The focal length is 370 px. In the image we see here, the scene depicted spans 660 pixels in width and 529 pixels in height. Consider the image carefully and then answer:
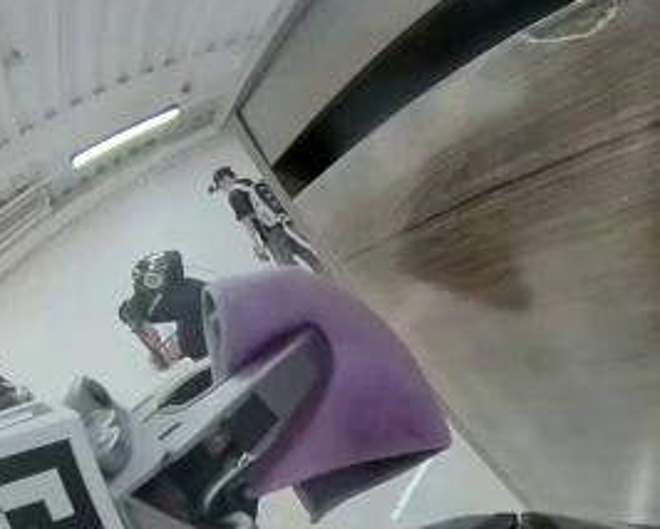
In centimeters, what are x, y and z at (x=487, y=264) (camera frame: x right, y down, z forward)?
(9.0, -0.2, 20.9)

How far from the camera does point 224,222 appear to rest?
16.748 feet

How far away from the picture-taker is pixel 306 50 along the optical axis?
22.9cm

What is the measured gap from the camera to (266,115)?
29.0 centimetres

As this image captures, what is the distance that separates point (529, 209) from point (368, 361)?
13.2cm

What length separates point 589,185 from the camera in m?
0.14

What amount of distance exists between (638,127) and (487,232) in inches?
3.88

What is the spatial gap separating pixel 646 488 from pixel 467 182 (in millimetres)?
297

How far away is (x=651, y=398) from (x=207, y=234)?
516.7cm

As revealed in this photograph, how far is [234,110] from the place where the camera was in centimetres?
31.3

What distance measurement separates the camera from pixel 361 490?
8.67 inches

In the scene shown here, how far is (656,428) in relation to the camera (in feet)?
0.55

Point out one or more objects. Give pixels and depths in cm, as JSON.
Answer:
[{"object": "cloth", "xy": [375, 398], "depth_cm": 22.7}]

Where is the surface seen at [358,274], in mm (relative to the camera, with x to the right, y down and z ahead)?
(22, 8, 309)

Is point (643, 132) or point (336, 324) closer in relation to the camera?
point (643, 132)

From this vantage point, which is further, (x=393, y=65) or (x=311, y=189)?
(x=311, y=189)

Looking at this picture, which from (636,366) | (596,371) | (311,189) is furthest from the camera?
(311,189)

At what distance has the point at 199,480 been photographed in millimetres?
168
